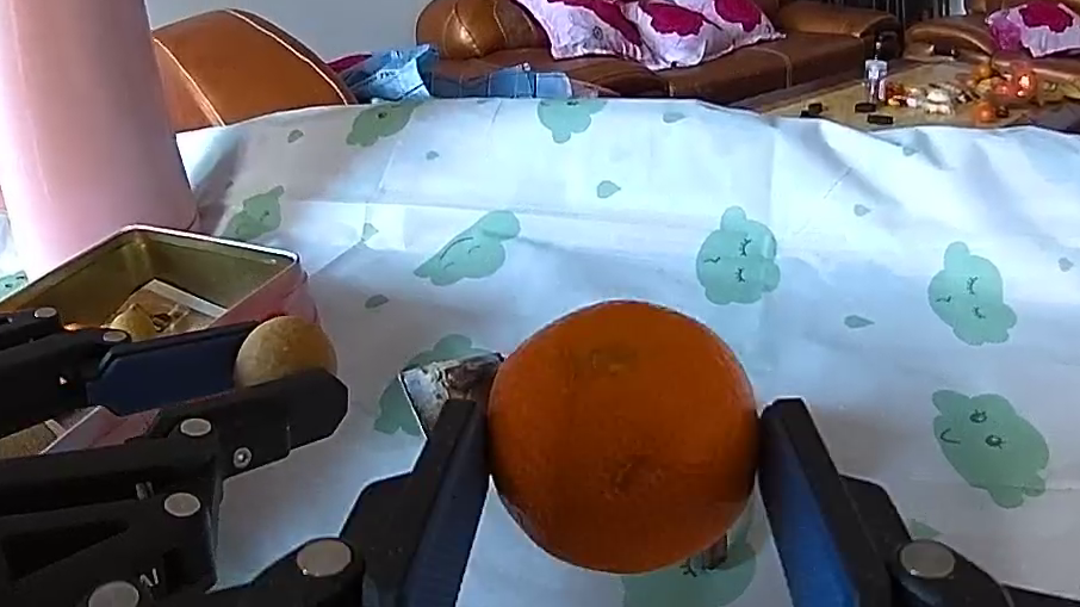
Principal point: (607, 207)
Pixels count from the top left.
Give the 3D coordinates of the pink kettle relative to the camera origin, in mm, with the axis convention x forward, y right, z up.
[358, -327, 50]
